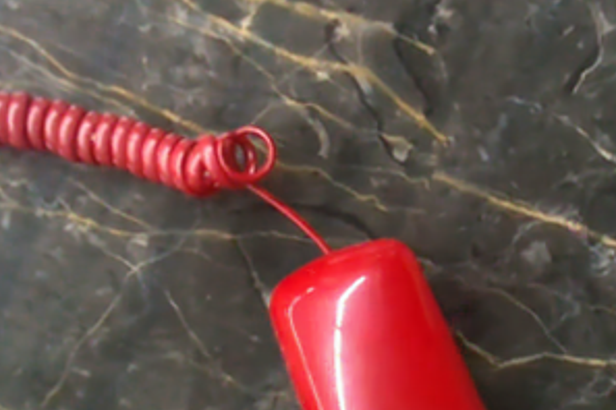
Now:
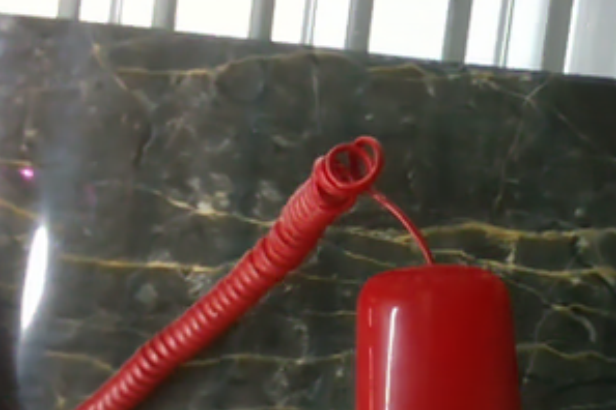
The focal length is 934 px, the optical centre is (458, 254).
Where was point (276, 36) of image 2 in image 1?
out of view
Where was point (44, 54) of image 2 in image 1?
out of view
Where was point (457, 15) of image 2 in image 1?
out of view
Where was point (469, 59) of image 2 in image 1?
out of view
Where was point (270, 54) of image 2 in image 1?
out of view
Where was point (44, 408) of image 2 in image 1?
out of view
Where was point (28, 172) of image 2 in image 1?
out of view
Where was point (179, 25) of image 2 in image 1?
out of view
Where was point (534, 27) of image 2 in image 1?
out of view
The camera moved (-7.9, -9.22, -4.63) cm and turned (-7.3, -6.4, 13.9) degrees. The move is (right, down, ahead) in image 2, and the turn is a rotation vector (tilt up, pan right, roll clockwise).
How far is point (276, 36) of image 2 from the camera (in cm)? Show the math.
Match in image 1: out of view, so can't triangulate
Depth by eye ~ 38.3 cm
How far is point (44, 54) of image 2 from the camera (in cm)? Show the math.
Match in image 1: out of view, so can't triangulate
Depth by eye ~ 38.8 cm
